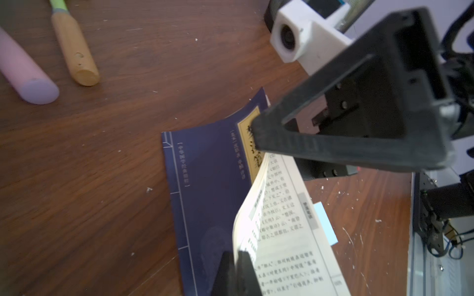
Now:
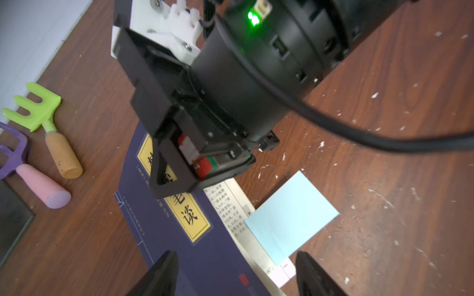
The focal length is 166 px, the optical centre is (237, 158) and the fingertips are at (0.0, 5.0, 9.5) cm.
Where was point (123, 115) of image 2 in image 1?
[172, 68]
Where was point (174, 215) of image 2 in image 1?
[250, 180]
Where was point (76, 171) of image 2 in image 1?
[93, 78]
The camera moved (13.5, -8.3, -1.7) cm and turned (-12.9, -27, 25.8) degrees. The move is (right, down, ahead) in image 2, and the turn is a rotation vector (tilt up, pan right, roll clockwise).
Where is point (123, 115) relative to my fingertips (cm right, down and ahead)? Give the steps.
In image 1: (172, 68)
Lens distortion: small
Without the rotation = (172, 68) rotated by (12.9, 27, -25.8) degrees = (207, 51)
Parallax in x = 207 - 123 = 84 px
Pixels from centre = 207 - 237 = -30 px
Depth = (focal length * move right - pixels from centre * move ahead) / parallax = (166 * 13.5 - (-30) * (-1.7)) / 84 = (2241 - 51) / 84 = 2190 / 84 = 26.1 cm
Right of the camera: about -17.9 cm
Down from the camera: about -6.4 cm
Offset = (right, down, depth) - fingertips = (-17.9, -6.4, 26.1) - (0.0, 5.0, 9.5) = (-17.9, -11.4, 16.6) cm
Would closing now pinch that exact spot? no
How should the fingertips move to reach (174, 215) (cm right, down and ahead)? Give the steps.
In image 1: (250, 180)
Lens distortion: small
Without the rotation = (250, 180) rotated by (12.9, 27, -25.8) degrees = (337, 114)
Parallax in x = 337 - 174 = 163 px
Pixels from centre = 337 - 237 = 100 px
Depth = (focal length * move right - pixels from centre * move ahead) / parallax = (166 * 13.5 - 100 * (-1.7)) / 163 = (2241 - (-170)) / 163 = 2411 / 163 = 14.8 cm
Right of the camera: about -5.6 cm
Down from the camera: about 4.8 cm
Offset = (right, down, depth) - fingertips = (-5.6, 4.8, 14.8) - (0.0, 5.0, 9.5) = (-5.6, -0.2, 5.3) cm
Would closing now pinch that exact spot? no
